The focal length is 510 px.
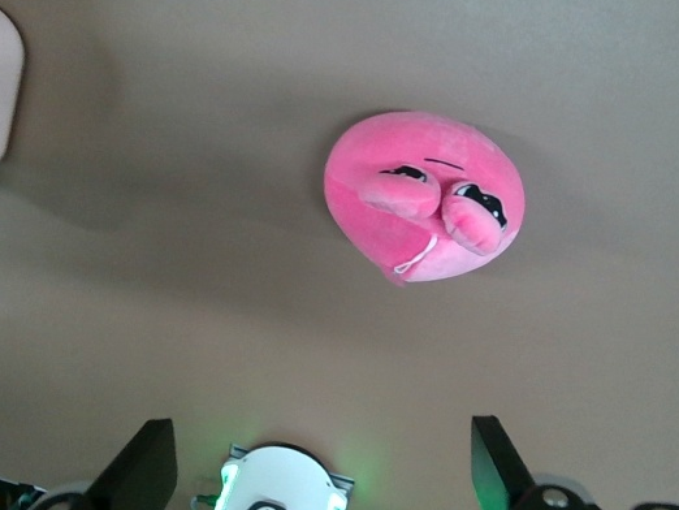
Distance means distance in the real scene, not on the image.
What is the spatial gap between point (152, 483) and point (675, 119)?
21.07 inches

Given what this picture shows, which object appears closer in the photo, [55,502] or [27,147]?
[55,502]

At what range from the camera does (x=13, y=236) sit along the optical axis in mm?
669

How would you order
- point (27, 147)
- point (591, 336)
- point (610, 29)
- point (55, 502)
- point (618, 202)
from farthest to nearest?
point (27, 147) → point (591, 336) → point (618, 202) → point (610, 29) → point (55, 502)

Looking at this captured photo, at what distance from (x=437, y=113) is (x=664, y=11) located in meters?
0.219

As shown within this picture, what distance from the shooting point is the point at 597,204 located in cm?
51.3

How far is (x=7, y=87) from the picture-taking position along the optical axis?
547 millimetres

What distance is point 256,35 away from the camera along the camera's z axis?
0.512 m

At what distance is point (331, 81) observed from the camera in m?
0.516

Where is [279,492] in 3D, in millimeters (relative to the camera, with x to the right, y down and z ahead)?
(-79, 311, 667)

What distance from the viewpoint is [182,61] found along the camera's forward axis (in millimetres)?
537

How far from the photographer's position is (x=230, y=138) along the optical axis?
0.560 metres

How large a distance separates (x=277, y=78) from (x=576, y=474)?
617 mm

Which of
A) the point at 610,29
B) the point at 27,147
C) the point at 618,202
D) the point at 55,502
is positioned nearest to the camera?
the point at 55,502

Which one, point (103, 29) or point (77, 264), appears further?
point (77, 264)

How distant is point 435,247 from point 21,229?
0.554 metres

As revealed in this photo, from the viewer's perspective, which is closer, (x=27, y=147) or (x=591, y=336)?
(x=591, y=336)

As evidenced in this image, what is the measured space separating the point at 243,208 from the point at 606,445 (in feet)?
1.766

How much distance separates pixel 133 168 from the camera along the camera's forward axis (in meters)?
0.597

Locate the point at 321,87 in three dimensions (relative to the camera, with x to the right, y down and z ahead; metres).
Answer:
(-0.018, -0.174, 0.520)

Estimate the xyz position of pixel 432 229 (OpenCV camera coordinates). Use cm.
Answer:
(7.4, -2.0, 39.9)

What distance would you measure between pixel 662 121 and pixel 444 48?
8.80 inches

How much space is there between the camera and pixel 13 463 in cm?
85.4
